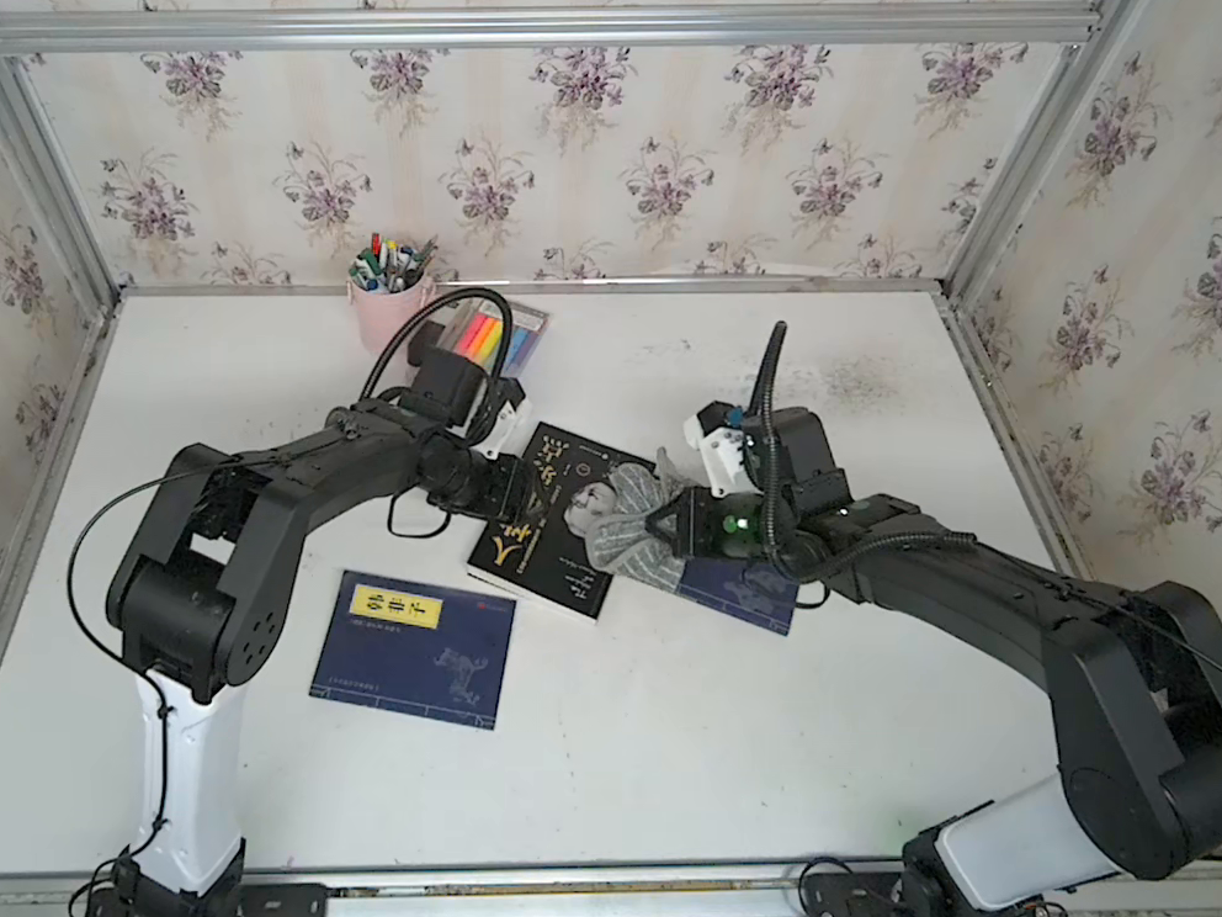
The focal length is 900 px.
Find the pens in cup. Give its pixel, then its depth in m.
(384, 268), 1.123 m
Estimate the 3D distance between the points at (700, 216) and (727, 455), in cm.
46.8
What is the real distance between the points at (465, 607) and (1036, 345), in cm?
79.4
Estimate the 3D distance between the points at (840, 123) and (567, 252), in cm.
38.5
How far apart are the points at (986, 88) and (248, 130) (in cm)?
88.2
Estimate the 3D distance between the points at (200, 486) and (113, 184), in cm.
73.9
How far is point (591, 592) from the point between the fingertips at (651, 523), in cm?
9.8
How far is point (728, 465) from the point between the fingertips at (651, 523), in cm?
11.1
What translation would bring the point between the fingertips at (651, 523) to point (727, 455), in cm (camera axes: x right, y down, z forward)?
6.2, -7.4, -6.2
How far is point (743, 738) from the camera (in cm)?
86.3
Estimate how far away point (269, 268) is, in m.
1.25
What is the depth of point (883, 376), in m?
1.15
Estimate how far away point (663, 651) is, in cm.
91.1
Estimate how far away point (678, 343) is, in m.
1.18
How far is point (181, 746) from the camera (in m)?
0.57
